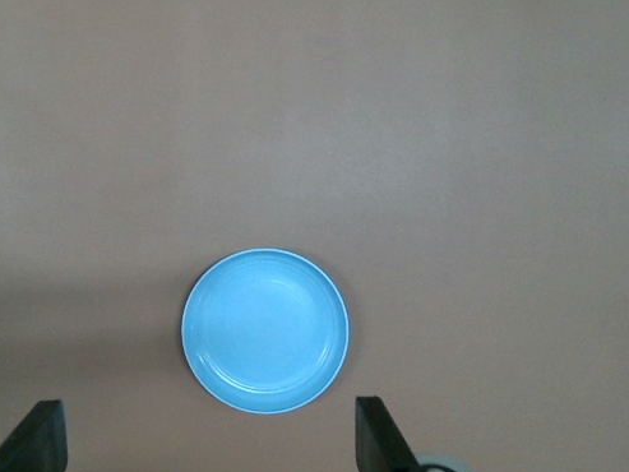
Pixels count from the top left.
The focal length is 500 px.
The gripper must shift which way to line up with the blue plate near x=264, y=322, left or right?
right

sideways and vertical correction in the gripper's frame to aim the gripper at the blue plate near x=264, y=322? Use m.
right: 0.040 m, then down: 0.107 m

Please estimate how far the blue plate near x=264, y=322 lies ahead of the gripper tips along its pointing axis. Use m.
0.425 m

